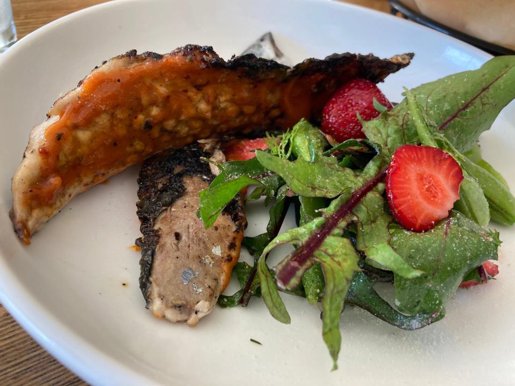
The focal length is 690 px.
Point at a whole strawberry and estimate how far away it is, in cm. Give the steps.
Location: (349, 108)
Endpoints: (326, 133), (375, 85)
Size in the image = sqrt((375 - 326)^2 + (133 - 85)^2) = 69 px
True size: about 2.8 cm
Distance from the camera = focal length * true size / size in the image = 690 * 2.8 / 69 = 28.0 cm
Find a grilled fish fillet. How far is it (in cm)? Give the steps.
Location: (166, 114)
Endpoints: (21, 163), (410, 56)
Size in the image = sqrt((410 - 21)^2 + (163 - 56)^2) = 403 px
True size: about 15.0 cm
Distance from the camera = focal length * true size / size in the image = 690 * 15.0 / 403 = 25.7 cm
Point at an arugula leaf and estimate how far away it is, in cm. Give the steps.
Location: (336, 287)
Endpoints: (332, 369), (338, 237)
Size in the image = sqrt((338 - 332)^2 + (369 - 237)^2) = 132 px
True size: about 4.0 cm
Distance from the camera = focal length * true size / size in the image = 690 * 4.0 / 132 = 20.9 cm
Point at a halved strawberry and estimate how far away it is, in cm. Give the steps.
Location: (421, 185)
Endpoints: (415, 230), (428, 147)
Size in the image = sqrt((428 - 415)^2 + (230 - 147)^2) = 84 px
True size: about 2.9 cm
Distance from the camera = focal length * true size / size in the image = 690 * 2.9 / 84 = 23.8 cm
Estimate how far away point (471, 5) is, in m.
0.340
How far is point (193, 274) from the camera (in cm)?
23.4
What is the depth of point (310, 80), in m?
0.281
